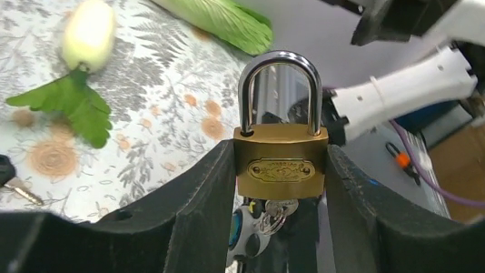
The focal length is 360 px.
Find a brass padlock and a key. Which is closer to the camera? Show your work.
Brass padlock: at (279, 156), depth ≈ 13.5 cm
Key: at (16, 187), depth ≈ 33.3 cm
Compare the depths: 13.5 < 33.3
Closer to the camera: brass padlock
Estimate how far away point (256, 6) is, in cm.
70.3
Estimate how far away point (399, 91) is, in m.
0.482
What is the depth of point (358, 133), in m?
0.498
